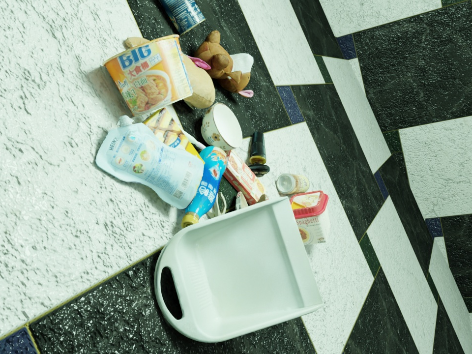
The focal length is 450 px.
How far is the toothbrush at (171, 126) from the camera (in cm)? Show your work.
Edge pixels: (160, 109), (201, 149)
Physical span across the line of sight ≈ 12.3 cm
Span in pixels = √((201 - 160)² + (149 - 109)²) = 57 px
Distance from the camera = focal length × physical span / span in pixels = 450 × 12.3 / 57 = 97.1 cm
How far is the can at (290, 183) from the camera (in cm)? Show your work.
Edge pixels: (276, 186), (309, 181)
Physical span across the line of sight ≈ 9.8 cm
Span in pixels = √((309 - 276)² + (186 - 181)²) = 33 px
Distance from the camera = focal length × physical span / span in pixels = 450 × 9.8 / 33 = 133.6 cm
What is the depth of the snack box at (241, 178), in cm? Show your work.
Edge pixels: (229, 155), (264, 194)
Physical span across the line of sight ≈ 13.0 cm
Span in pixels = √((264 - 229)² + (194 - 155)²) = 52 px
Distance from the camera = focal length × physical span / span in pixels = 450 × 13.0 / 52 = 112.5 cm
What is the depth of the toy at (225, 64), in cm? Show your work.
Edge pixels: (196, 50), (253, 94)
Physical span across the line of sight ≈ 18.7 cm
Span in pixels = √((253 - 196)² + (94 - 50)²) = 72 px
Distance from the camera = focal length × physical span / span in pixels = 450 × 18.7 / 72 = 116.9 cm
